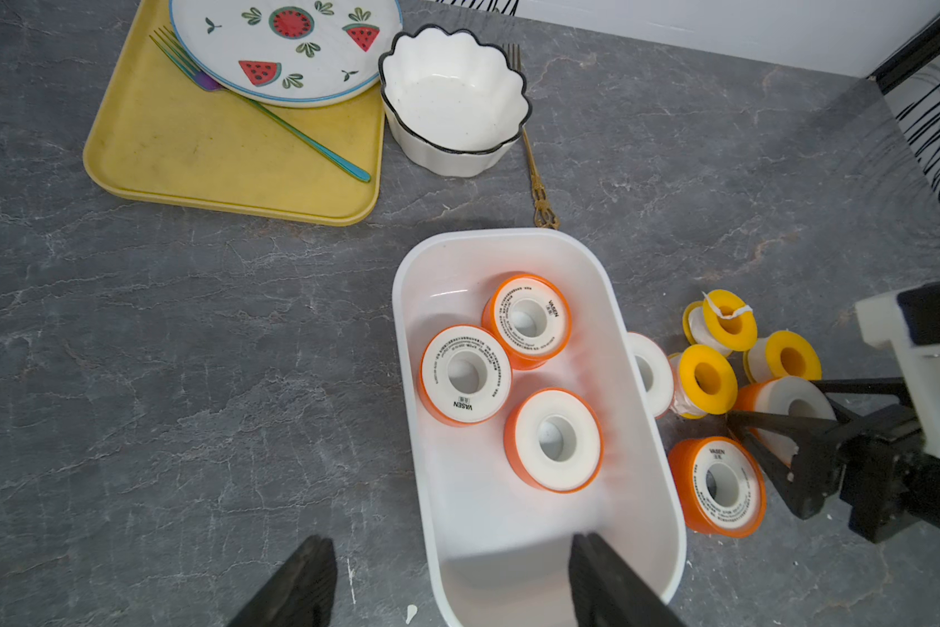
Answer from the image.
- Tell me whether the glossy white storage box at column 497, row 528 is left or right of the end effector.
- right
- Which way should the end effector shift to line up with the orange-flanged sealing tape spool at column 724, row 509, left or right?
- right
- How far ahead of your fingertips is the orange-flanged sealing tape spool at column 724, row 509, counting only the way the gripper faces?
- 14.1 cm
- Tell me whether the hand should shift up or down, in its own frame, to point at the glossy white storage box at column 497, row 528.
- down
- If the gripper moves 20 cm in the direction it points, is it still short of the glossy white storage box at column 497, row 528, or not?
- no
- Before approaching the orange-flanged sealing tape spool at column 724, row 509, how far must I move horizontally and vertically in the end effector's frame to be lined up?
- right by 21.3 cm, down by 15.5 cm
